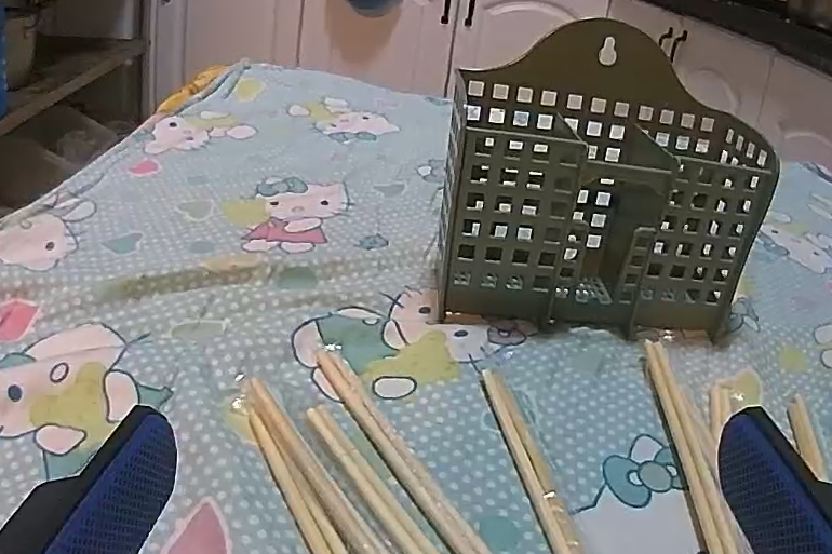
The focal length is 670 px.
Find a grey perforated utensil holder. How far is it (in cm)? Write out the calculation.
Position in the image: (607, 198)
Opposite edges: (598, 324), (625, 24)
Size in the image = √((625 − 598)² + (324 − 24)²) = 301 px
Actual size ≈ 17.4 cm
Depth = focal length × actual size / size in the image = 670 × 17.4 / 301 = 38.7 cm
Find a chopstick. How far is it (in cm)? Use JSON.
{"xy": [457, 535], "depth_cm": 21.9}
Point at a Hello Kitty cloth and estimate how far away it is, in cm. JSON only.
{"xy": [254, 232], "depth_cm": 41.1}
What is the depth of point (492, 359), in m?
0.326
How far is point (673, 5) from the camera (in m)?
1.337
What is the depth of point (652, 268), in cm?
35.7
